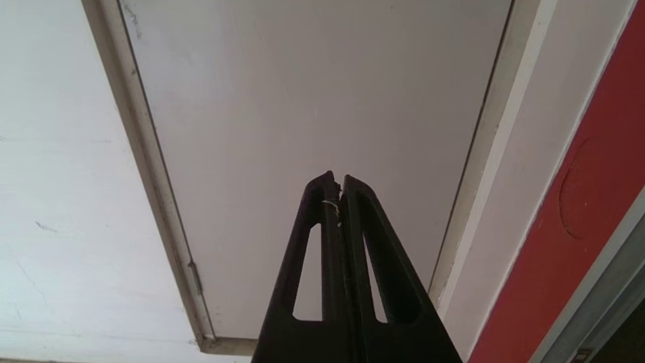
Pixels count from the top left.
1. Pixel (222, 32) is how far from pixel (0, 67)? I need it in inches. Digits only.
12.7
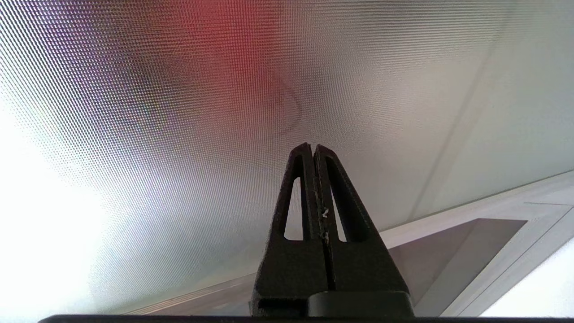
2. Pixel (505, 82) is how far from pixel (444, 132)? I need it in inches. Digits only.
2.6
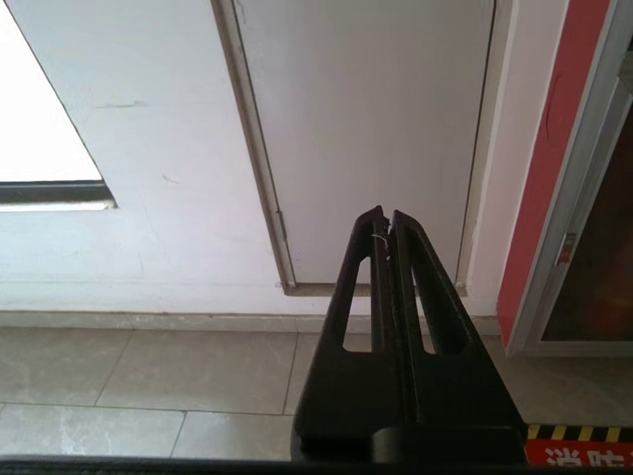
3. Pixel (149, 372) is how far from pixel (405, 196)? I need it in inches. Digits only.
39.5
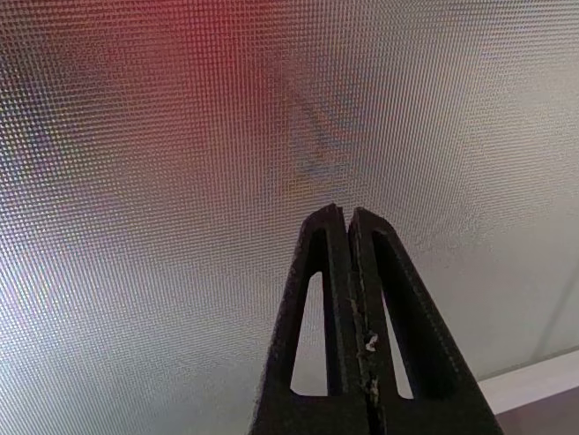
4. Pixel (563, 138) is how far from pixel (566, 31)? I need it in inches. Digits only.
2.1
